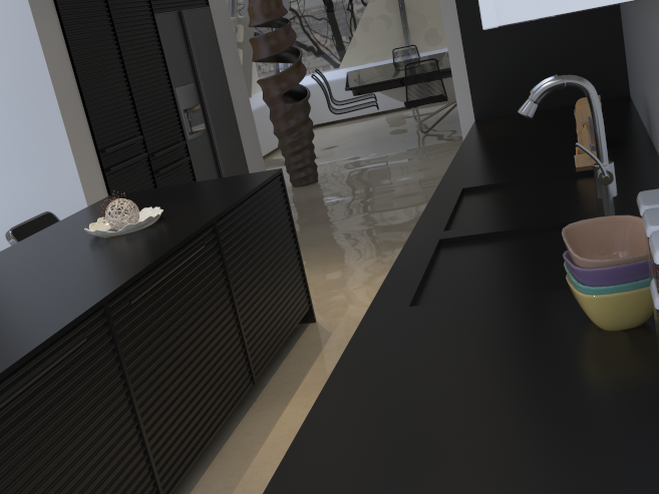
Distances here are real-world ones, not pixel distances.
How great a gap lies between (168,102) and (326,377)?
128 inches

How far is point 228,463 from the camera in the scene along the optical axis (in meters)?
3.44

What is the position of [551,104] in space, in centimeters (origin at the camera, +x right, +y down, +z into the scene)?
(118, -76, 469)

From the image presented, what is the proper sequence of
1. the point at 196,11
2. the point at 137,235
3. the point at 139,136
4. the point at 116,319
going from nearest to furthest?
the point at 116,319, the point at 137,235, the point at 139,136, the point at 196,11

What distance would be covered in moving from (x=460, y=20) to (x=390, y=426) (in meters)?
3.50

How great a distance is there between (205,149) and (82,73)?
1.61 m

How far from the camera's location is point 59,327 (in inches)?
103

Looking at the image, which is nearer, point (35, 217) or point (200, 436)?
point (200, 436)

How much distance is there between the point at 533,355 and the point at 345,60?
11.8 m

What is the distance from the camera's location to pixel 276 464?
11.0 ft

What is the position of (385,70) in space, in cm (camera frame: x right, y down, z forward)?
(68, -212, 1071)

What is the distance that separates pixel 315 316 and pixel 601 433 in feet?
11.6

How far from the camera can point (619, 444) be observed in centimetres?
136

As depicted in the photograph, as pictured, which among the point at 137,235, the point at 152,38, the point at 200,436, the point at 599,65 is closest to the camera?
the point at 200,436

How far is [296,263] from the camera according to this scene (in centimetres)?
465

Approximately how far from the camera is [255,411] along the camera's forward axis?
386 centimetres

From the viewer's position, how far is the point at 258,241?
4186mm

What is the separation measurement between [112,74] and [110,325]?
3.45 m

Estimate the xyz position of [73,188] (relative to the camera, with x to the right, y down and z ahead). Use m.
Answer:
(-1.55, -0.35, 5.46)

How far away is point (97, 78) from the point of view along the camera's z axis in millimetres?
5756

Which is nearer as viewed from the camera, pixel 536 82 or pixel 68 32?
pixel 536 82

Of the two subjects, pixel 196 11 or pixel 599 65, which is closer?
pixel 599 65

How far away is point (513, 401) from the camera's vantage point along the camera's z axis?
1.57 m
